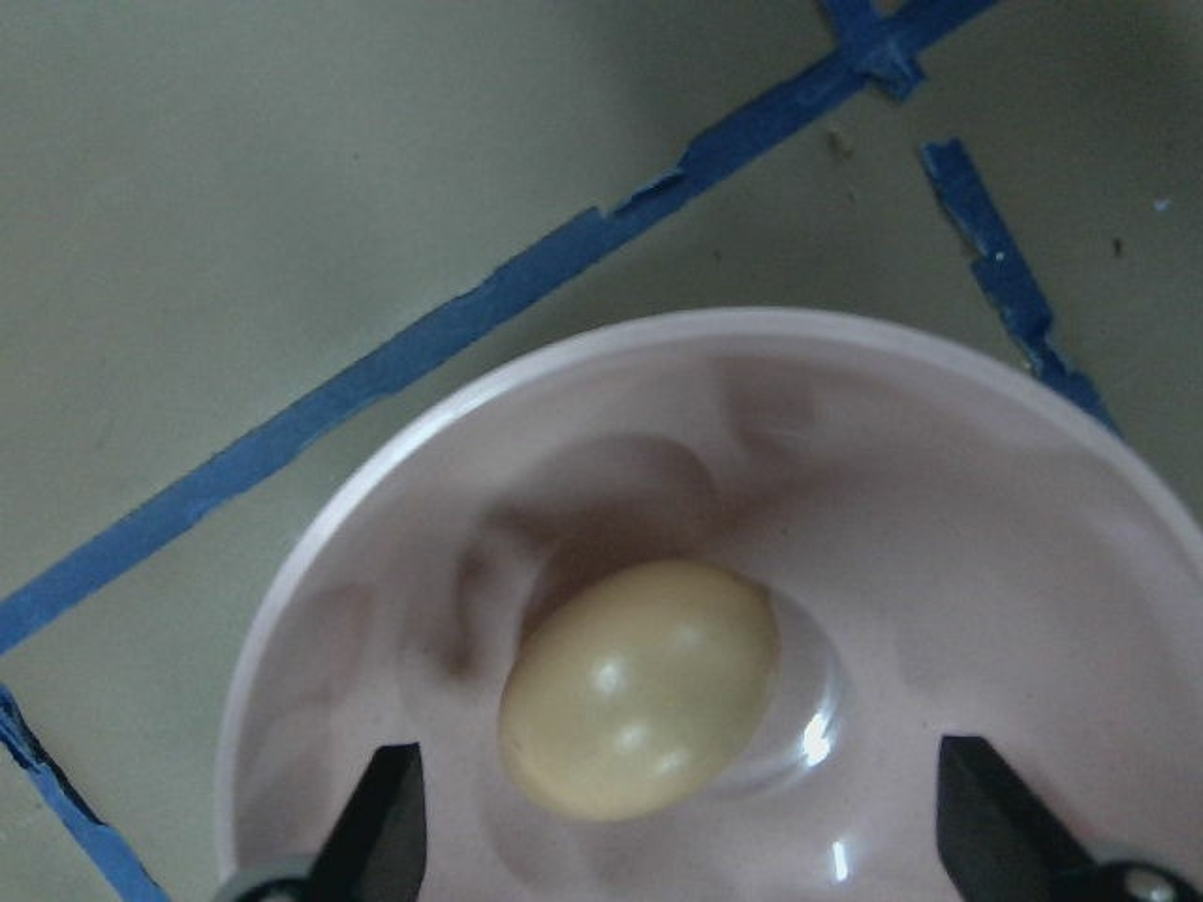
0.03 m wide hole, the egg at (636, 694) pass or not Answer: No.
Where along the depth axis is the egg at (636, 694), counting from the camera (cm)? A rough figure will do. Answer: Roughly 15 cm.
